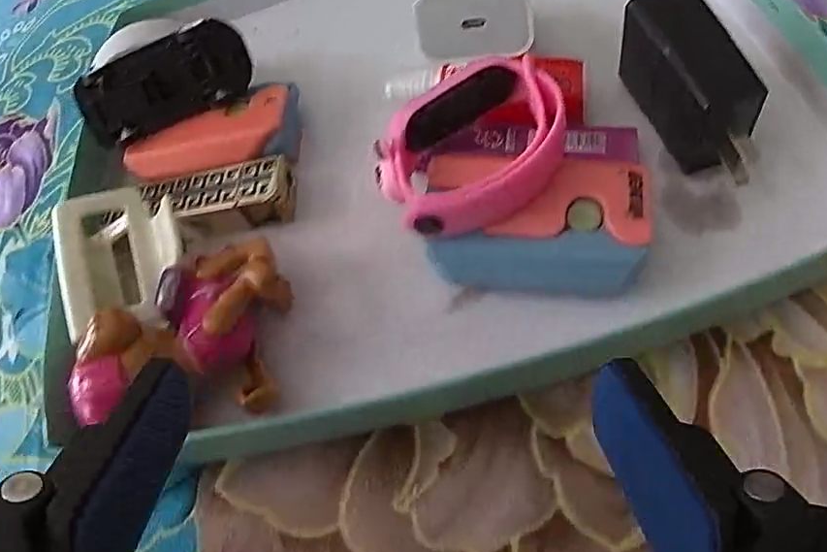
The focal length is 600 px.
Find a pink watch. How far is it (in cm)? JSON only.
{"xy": [457, 211], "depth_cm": 15.9}
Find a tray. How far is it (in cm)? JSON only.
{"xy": [376, 343], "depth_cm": 17.5}
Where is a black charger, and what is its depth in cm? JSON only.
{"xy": [693, 84], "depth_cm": 15.8}
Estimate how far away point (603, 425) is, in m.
0.106
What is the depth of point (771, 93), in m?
0.192
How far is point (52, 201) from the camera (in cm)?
25.1
